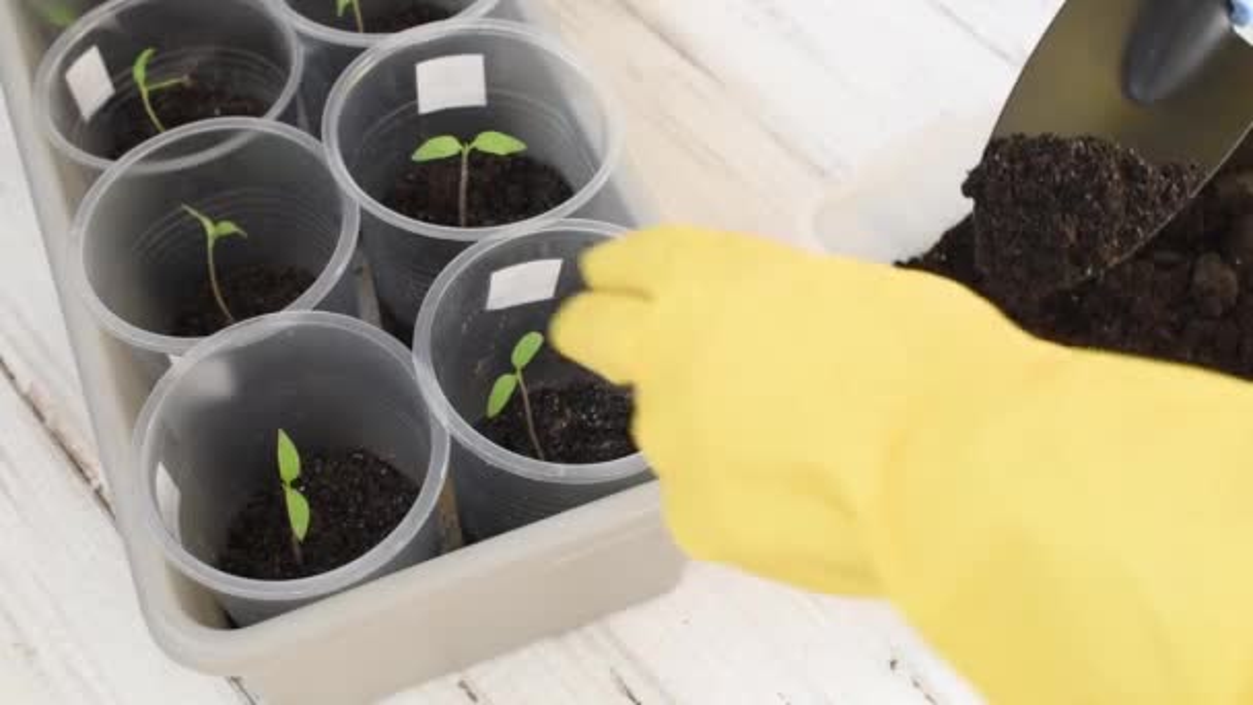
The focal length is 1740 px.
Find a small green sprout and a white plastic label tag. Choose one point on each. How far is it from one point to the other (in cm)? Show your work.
Small green sprout: at (293, 493), depth ≈ 42.2 cm
White plastic label tag: at (524, 285), depth ≈ 46.3 cm
Offset across the image ≈ 7.5 cm
Depth offset = 46.3 − 42.2 = 4.1 cm
Straight-line distance = √(offset across the image² + depth offset²) = √(7.5² + 4.1²) = 8.5 cm
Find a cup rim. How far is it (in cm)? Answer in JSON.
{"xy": [293, 584], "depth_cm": 40.3}
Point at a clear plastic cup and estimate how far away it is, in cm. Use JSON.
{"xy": [485, 353], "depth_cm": 47.3}
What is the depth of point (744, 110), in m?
0.572
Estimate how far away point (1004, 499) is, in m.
0.333
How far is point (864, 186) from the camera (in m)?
0.552
